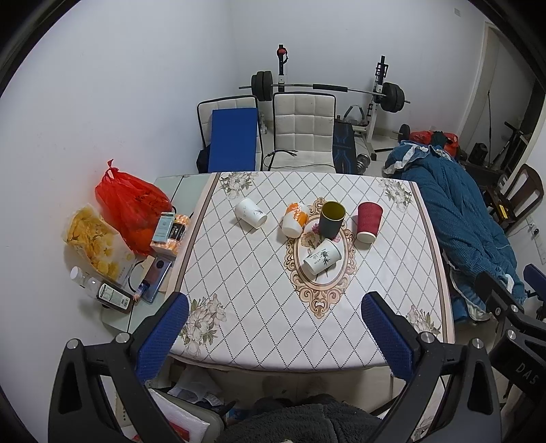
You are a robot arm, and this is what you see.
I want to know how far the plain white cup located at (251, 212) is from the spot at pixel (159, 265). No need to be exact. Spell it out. thirty-five centimetres
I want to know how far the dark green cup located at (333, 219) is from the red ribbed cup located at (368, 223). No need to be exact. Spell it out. eleven centimetres
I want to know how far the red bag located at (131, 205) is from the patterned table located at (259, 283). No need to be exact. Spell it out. forty-nine centimetres
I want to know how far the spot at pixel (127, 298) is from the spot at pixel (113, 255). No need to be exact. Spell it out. fourteen centimetres
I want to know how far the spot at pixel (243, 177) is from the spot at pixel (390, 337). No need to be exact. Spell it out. eighty-one centimetres
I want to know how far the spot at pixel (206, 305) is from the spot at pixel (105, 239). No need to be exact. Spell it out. thirty-eight centimetres
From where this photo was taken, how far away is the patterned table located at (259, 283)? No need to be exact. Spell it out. fifty-eight centimetres
